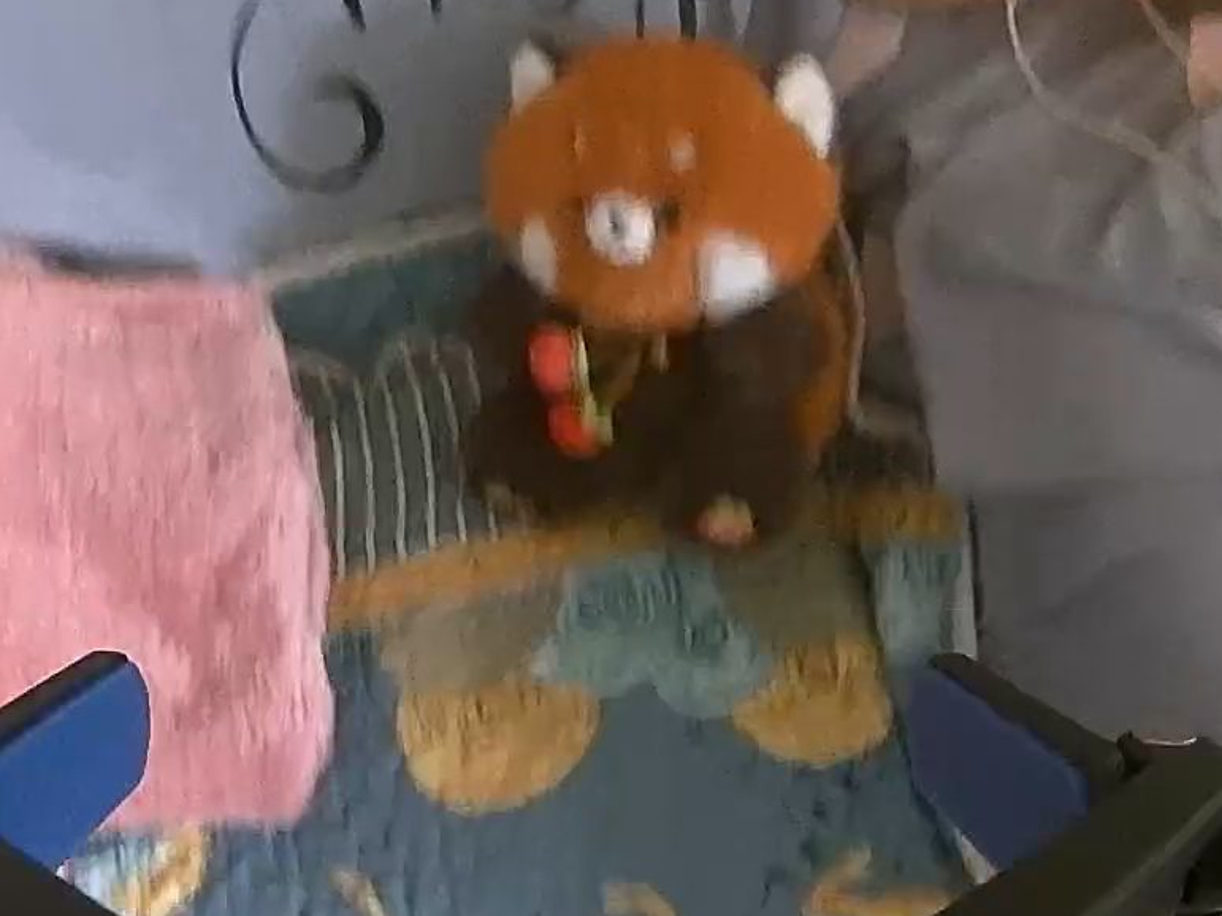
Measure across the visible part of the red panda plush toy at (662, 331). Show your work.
True size ≈ 20.6 cm
Endpoints: (651, 511), (682, 39)
Size in pixels = √((682 − 651)² + (511 − 39)²) = 473 px
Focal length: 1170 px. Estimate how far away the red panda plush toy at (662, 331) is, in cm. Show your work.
Depth = focal length × true size ÷ size in pixels = 1170 × 20.6 ÷ 473 = 51.0 cm
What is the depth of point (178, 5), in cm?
48.2
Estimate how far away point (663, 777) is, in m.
0.512
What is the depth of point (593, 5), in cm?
52.9
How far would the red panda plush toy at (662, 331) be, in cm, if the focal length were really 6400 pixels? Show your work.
Depth = focal length × true size ÷ size in pixels = 6400 × 20.6 ÷ 473 = 278.7 cm
